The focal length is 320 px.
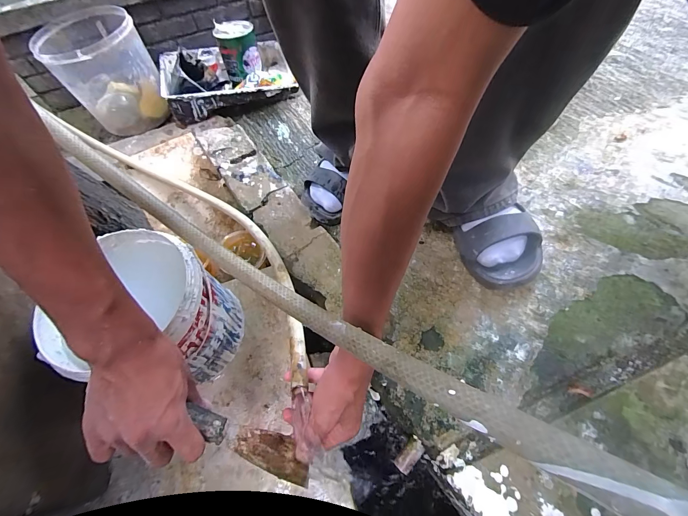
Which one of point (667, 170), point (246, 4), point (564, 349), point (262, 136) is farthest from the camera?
point (246, 4)

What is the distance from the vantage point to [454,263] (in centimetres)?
51.2

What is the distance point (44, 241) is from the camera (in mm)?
210

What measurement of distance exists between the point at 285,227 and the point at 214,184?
28.4 cm

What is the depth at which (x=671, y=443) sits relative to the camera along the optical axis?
330 mm

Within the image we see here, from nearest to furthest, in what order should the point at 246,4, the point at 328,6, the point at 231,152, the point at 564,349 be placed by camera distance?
the point at 328,6, the point at 564,349, the point at 231,152, the point at 246,4

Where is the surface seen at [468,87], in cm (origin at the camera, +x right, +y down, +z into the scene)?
(6.6, -9.0, 17.1)

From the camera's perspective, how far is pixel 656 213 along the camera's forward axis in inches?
20.09

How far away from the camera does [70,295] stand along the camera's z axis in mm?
230

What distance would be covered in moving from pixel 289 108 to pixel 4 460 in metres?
0.854

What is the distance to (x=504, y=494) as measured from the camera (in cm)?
32.6

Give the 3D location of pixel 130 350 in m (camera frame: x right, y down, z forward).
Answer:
(-0.175, 0.076, 0.263)

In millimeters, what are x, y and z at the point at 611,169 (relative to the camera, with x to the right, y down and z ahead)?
(490, -163, 590)

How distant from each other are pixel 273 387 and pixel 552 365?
1.250 ft

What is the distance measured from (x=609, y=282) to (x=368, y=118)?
1.446 ft

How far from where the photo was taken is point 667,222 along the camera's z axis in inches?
19.50

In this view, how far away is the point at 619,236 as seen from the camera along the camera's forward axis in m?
0.491

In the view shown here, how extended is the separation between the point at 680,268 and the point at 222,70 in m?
1.106

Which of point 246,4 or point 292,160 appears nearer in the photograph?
point 292,160

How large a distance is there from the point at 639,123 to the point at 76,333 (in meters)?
0.979

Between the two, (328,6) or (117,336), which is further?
(328,6)

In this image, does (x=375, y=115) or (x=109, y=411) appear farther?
(x=109, y=411)

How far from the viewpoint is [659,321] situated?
405 millimetres
